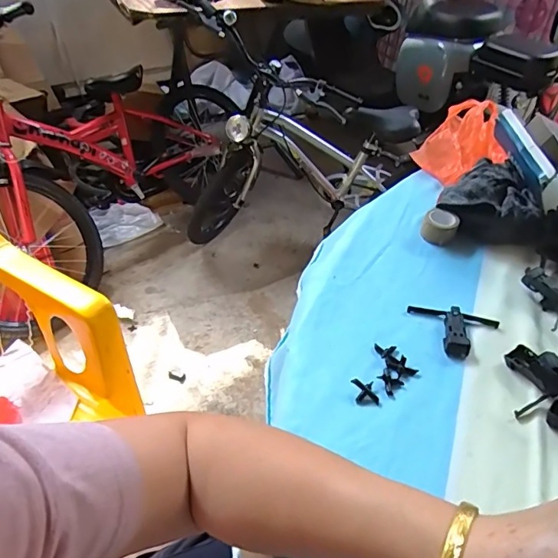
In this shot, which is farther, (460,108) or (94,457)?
(460,108)

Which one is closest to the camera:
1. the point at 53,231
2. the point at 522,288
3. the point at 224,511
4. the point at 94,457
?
the point at 94,457

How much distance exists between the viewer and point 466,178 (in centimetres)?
56.4

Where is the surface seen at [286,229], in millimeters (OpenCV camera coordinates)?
(30, -203, 1923)

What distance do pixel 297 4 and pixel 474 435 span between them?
61.16 inches

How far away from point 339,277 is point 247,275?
126.8cm

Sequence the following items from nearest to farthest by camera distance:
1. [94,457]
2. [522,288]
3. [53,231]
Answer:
[94,457], [522,288], [53,231]

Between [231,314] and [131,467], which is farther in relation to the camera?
[231,314]

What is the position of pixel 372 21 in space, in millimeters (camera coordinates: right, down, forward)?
(453, -1245, 2256)

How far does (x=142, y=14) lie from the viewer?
1382 mm

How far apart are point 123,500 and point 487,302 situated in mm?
373

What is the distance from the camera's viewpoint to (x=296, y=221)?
6.454 ft

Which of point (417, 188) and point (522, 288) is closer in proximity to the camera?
point (522, 288)

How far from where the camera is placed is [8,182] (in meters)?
1.422

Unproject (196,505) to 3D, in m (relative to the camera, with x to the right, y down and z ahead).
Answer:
(-0.052, 0.142, 0.293)

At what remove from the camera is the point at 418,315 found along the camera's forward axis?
0.453m

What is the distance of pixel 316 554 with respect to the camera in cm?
26.3

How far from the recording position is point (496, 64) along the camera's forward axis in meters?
1.801

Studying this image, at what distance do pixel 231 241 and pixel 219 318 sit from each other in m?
0.424

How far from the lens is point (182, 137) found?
2.064 m

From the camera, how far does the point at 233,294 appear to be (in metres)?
1.649

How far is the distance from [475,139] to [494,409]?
0.415 m

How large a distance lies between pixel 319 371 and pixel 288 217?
1.622 m
